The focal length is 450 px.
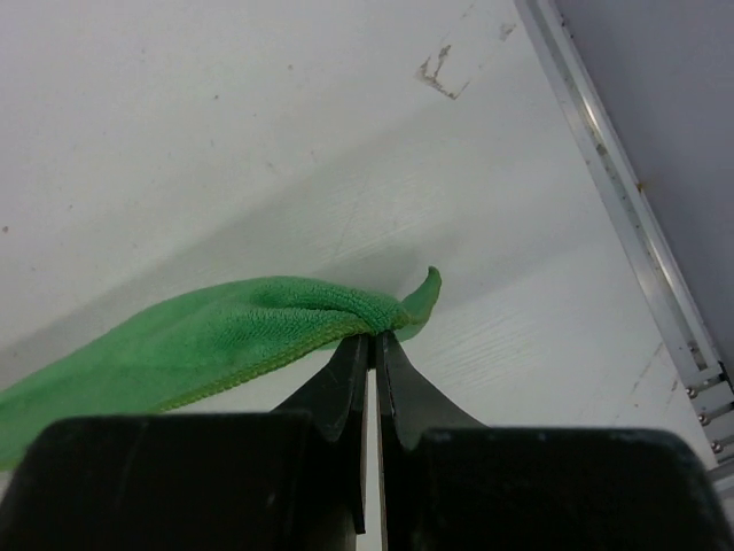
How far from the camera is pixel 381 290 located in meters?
0.425

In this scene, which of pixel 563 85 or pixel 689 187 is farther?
pixel 563 85

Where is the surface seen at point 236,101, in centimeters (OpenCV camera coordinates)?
(-13.1, -17.0, 42.1)

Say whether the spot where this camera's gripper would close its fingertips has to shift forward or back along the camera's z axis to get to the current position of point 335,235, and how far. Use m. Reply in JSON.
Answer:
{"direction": "forward", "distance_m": 0.275}

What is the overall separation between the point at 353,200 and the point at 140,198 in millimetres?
206

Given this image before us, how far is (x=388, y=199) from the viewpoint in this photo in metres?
0.420

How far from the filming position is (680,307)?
43.4cm

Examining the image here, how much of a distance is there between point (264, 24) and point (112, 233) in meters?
0.245

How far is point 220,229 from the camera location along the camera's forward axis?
1.406ft

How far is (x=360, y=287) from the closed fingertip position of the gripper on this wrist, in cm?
27.7

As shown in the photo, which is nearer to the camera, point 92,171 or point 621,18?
point 621,18

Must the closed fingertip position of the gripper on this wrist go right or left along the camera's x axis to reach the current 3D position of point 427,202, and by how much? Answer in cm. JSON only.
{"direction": "right", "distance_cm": 4.8}

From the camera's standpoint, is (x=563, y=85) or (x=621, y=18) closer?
(x=621, y=18)

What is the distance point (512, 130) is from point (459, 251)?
0.121 meters

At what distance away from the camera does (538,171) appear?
0.412 metres

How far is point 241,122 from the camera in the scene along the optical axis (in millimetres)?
422

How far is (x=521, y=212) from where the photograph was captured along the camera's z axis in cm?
41.5

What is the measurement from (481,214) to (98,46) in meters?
0.396

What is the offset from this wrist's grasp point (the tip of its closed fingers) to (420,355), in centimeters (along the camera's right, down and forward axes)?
(4.3, 5.1, 27.8)

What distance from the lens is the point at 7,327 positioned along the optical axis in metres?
0.444

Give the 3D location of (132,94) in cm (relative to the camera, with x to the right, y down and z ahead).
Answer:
(-23.2, -17.9, 42.5)

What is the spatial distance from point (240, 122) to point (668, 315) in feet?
1.470

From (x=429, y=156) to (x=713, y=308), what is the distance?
0.308 m

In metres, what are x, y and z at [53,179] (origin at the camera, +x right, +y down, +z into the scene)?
(-0.314, -0.100, 0.434)

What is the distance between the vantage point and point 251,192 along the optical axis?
42.5cm
